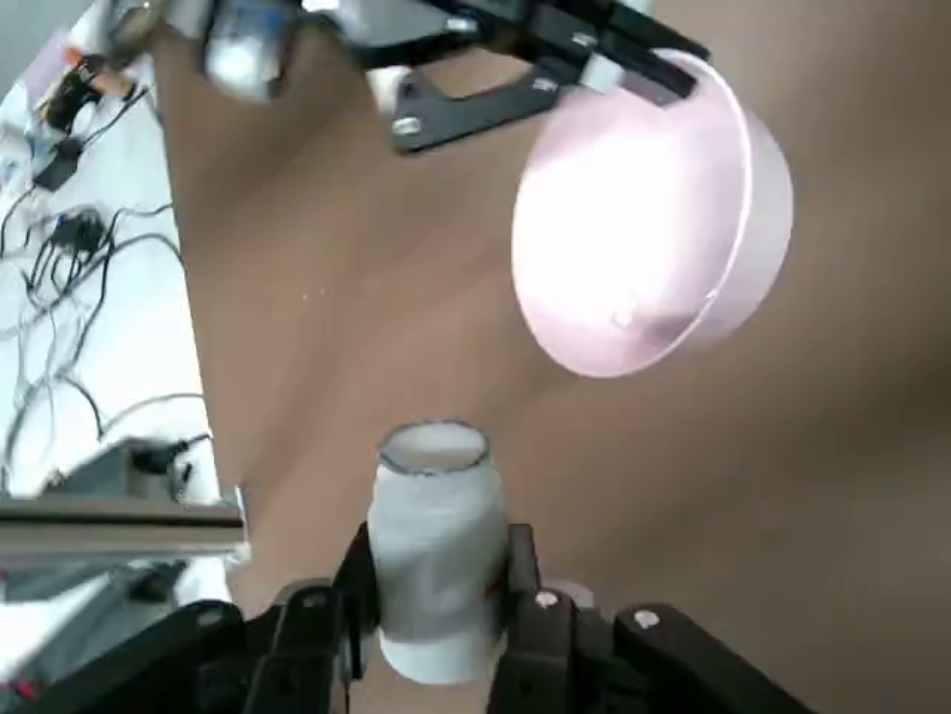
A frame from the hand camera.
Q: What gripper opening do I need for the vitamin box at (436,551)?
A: Approximately 0.030m.
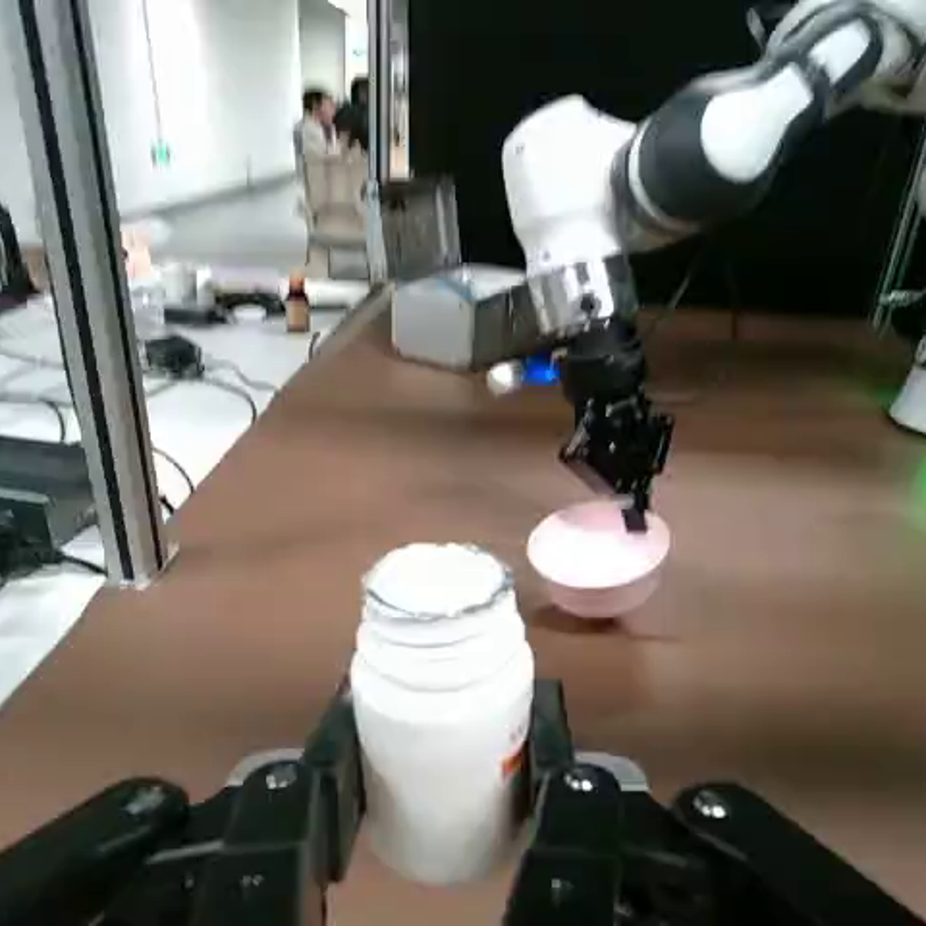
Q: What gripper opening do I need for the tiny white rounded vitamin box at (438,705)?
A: Approximately 0.030m.
